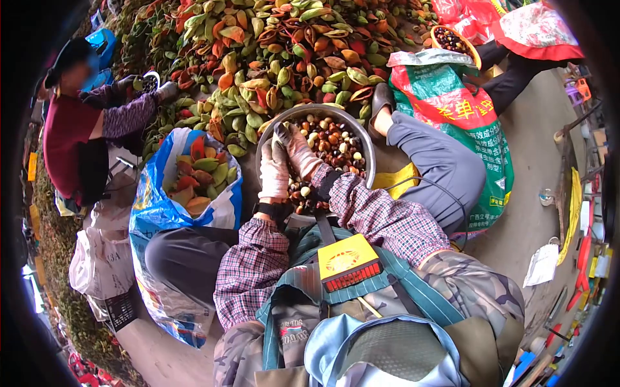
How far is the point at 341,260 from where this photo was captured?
11.30 inches

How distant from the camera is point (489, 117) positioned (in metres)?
0.366

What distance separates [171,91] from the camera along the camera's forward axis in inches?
22.23

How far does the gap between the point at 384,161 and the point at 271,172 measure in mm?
447

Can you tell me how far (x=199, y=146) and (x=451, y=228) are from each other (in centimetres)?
76.0

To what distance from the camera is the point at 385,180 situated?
0.637m

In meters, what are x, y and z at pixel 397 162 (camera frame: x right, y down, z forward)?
(0.280, -0.119, 0.636)

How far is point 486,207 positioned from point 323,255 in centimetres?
55.4

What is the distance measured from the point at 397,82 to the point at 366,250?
0.520 meters

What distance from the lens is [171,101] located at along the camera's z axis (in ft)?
1.963

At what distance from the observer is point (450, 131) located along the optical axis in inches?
19.54

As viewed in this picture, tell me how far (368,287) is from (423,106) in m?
0.556

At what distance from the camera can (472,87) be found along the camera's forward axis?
16.65 inches

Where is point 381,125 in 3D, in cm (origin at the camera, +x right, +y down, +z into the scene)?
(20.8, -22.8, 57.7)

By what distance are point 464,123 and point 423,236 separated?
395mm

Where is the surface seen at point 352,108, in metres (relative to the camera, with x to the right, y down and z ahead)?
(0.125, -0.303, 0.627)

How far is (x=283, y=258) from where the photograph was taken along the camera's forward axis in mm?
373

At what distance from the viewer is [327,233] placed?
0.390m
